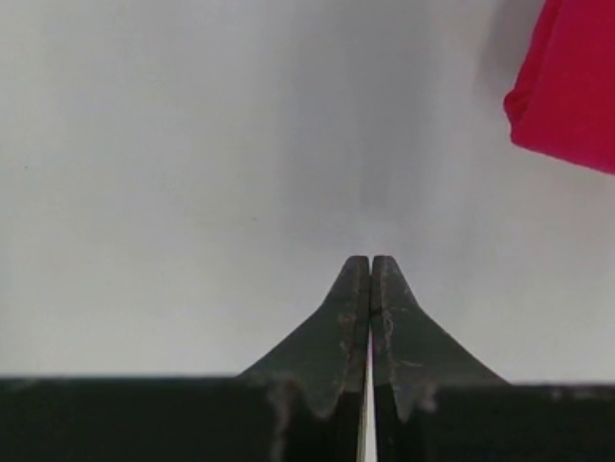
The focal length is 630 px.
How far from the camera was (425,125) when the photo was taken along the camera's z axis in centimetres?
14.9

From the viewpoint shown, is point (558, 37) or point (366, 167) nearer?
point (558, 37)

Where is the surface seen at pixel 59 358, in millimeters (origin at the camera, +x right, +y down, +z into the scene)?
(-77, 40, 206)

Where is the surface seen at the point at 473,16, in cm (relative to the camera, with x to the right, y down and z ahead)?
(3.8, -4.9, 13.7)

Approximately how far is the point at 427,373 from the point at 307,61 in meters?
0.093

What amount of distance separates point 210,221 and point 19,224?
0.059 meters

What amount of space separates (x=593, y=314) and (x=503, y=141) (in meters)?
0.052

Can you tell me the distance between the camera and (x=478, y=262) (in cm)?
15.9

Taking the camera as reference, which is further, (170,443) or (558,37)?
(558,37)

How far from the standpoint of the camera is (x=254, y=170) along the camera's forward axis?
16.5 centimetres

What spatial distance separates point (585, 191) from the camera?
5.71 inches

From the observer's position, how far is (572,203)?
0.147 meters

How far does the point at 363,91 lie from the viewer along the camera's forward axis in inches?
5.90

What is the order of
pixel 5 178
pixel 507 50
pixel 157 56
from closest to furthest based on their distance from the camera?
pixel 507 50
pixel 157 56
pixel 5 178

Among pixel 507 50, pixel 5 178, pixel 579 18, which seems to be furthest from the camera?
pixel 5 178

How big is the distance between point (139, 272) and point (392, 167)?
3.18 inches

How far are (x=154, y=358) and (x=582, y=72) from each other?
0.480 ft

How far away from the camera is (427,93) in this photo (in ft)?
0.479

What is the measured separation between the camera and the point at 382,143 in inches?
6.05

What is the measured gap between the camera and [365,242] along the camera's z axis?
0.165 metres

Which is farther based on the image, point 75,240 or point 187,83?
point 75,240

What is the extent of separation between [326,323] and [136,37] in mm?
97

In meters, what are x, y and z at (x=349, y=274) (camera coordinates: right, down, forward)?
(0.009, 0.009, 0.129)
